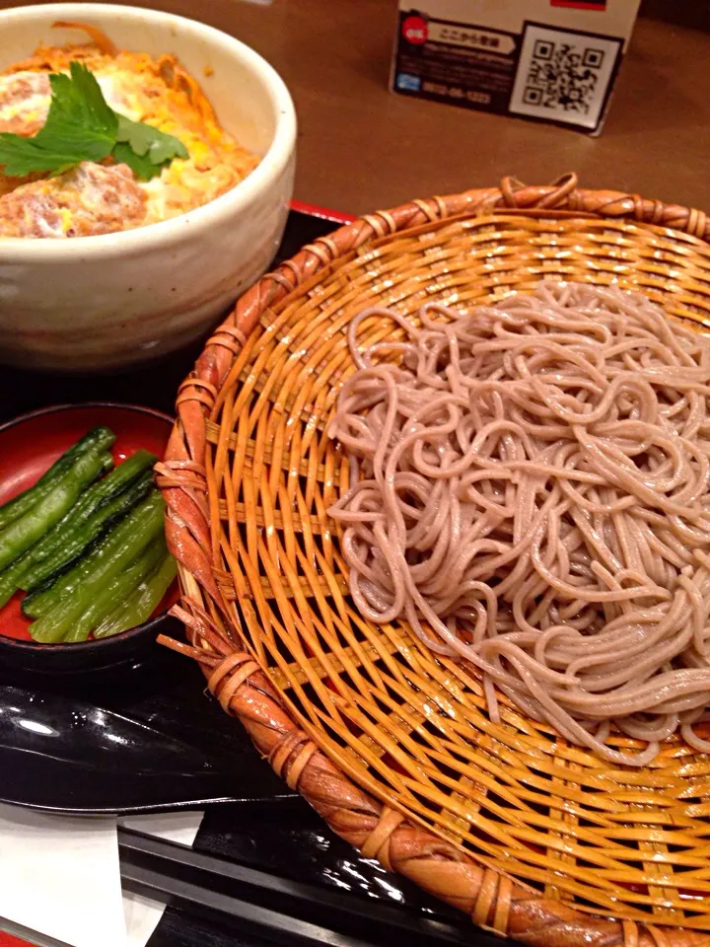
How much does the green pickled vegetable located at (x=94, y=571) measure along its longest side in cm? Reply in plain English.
5.8 cm, roughly.

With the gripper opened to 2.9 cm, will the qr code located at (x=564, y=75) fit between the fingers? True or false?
False

